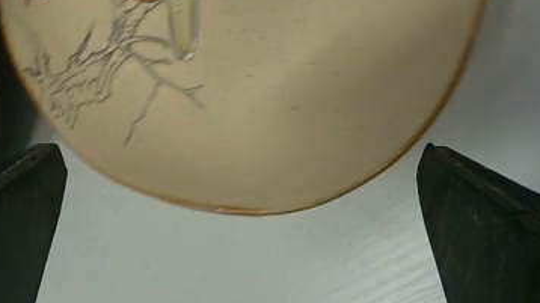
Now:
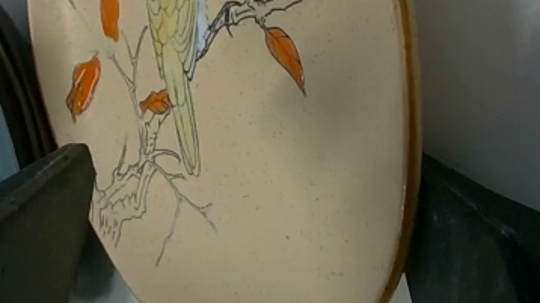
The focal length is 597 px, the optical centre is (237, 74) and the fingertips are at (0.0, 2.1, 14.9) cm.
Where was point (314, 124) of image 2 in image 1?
[347, 15]
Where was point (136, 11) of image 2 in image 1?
out of view
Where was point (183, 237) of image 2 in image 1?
[158, 117]
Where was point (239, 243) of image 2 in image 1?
[232, 118]
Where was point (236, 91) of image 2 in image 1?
out of view
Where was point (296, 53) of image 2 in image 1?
out of view
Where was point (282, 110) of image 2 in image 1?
[311, 2]
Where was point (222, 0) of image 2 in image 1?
out of view
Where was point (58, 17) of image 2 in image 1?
out of view
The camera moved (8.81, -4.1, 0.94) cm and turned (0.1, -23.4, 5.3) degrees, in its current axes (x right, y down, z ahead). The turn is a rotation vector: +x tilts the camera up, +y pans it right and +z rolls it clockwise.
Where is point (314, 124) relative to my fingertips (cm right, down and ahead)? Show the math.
Same point in image 1: (347, 15)
Lens distortion: small
With the camera's turn undone = (347, 15) rotated by (-0.1, 23.4, -5.3) degrees = (629, -19)
Shift in x = 629 - 314 = 315 px
Pixels from centre = 629 - 237 = 392 px
Depth = (focal length * move right - pixels from centre * move ahead) / shift = (597 * 8.81 - 392 * 0.94) / 315 = (5259.57 - 368.48) / 315 = 4891.09 / 315 = 15.5 cm
Right of the camera = (x - centre x) * depth / focal length = (314 - 237) * 15.5 / 597 = 2.0 cm
Down from the camera = (y - centre y) * depth / focal length = (124 - 74) * 15.5 / 597 = 1.3 cm
Offset = (right, down, depth) - fingertips = (2.0, 1.3, 15.5) - (0.0, 2.1, 14.9) = (2.0, -0.8, 0.6) cm
Would the fingertips close on that exact spot? maybe
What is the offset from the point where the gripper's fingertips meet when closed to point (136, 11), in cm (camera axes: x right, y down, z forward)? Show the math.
Same point in image 1: out of view, so can't triangulate
Depth by eye ~ 21.6 cm
Right of the camera = (x - centre x) * depth / focal length = (136 - 237) * 21.6 / 597 = -3.7 cm
Down from the camera = (y - centre y) * depth / focal length = (11 - 74) * 21.6 / 597 = -2.3 cm
Offset = (right, down, depth) - fingertips = (-3.7, -2.3, 21.6) - (0.0, 2.1, 14.9) = (-3.7, -4.4, 6.7) cm
Would the fingertips close on that exact spot? no
